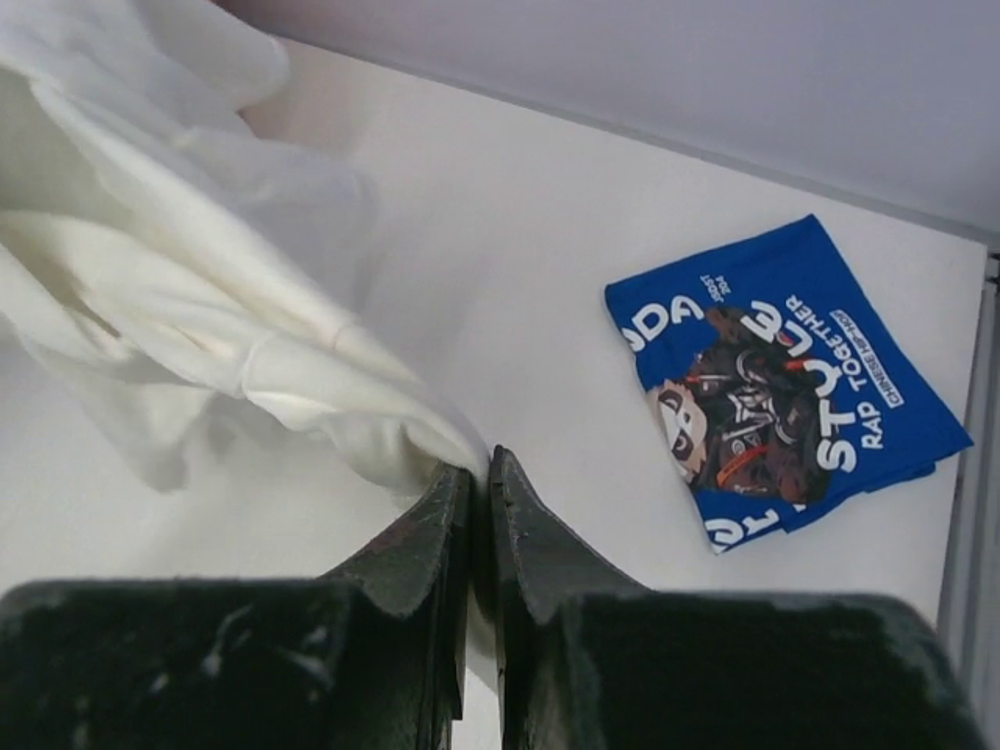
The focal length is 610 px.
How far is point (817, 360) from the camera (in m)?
0.51
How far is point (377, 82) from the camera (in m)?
0.68
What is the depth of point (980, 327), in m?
0.56
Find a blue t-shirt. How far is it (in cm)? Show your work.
Position in the image: (789, 405)
Edge pixels: (732, 243), (843, 500)
Size in pixels = sqrt((843 - 732)**2 + (500 - 243)**2) = 280 px
Real size ~ 23.7 cm
Depth = focal length * real size / size in pixels = 610 * 23.7 / 280 = 51.6 cm
